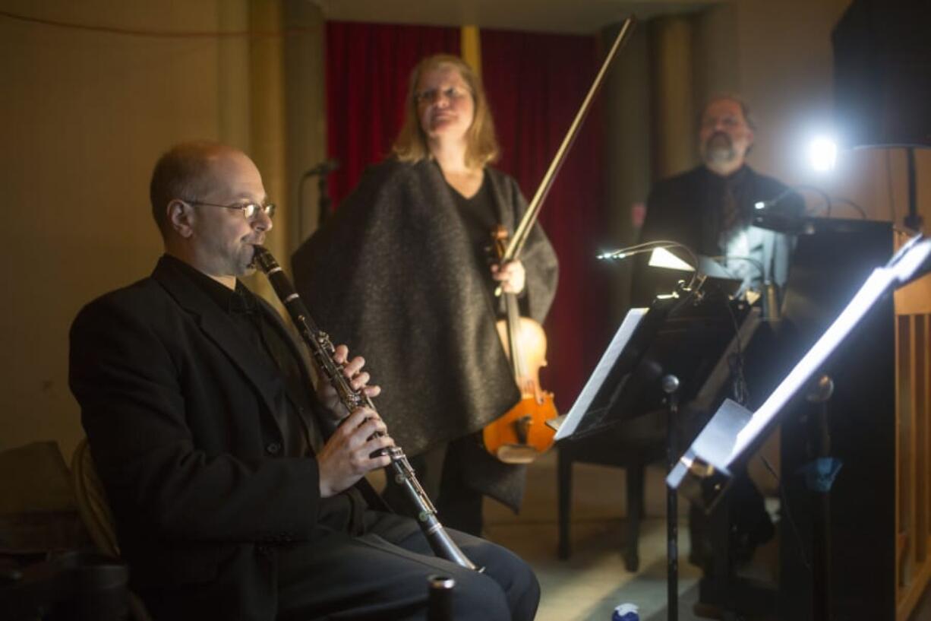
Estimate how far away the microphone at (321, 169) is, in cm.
393.3
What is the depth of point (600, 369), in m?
1.785
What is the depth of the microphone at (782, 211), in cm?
246.3
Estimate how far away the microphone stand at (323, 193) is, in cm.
401.6
